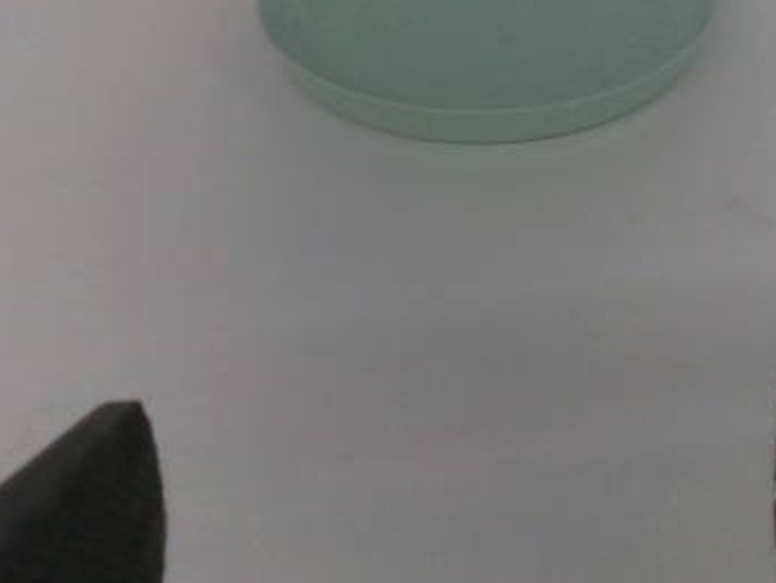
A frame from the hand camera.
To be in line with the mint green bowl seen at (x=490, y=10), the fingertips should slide 16 mm right.
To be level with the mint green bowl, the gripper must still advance 333 mm.
